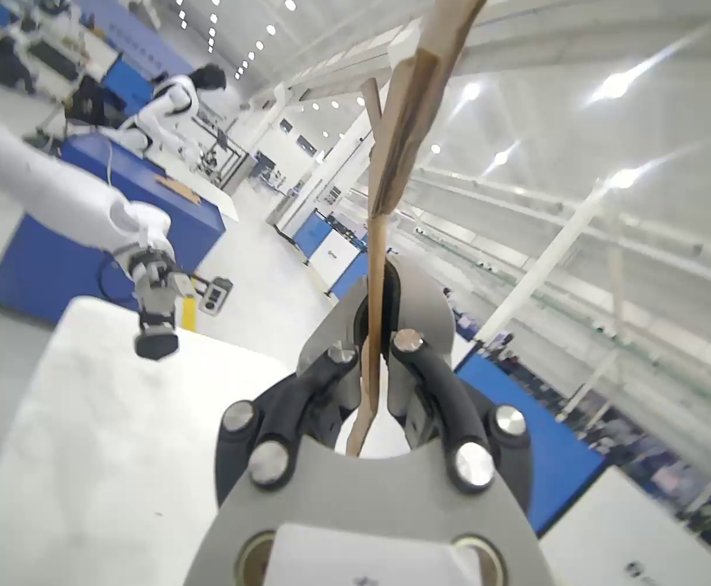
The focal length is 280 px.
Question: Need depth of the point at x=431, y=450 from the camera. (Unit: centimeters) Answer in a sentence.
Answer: Relative to the camera, the point at x=431, y=450 sits at a depth of 6.5 cm.

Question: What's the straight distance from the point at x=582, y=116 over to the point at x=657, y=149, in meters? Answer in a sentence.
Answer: The actual distance between the point at x=582, y=116 and the point at x=657, y=149 is close to 0.974 m.

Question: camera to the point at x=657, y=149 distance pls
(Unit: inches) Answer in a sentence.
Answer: Along the camera's viewing axis, the point at x=657, y=149 is 113.3 in out.

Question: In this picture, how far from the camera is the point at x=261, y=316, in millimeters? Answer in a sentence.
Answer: The camera is separated from the point at x=261, y=316 by 2935 mm.

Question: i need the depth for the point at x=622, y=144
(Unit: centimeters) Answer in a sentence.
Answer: The depth of the point at x=622, y=144 is 316.0 cm.

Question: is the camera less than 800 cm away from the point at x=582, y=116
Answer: Yes

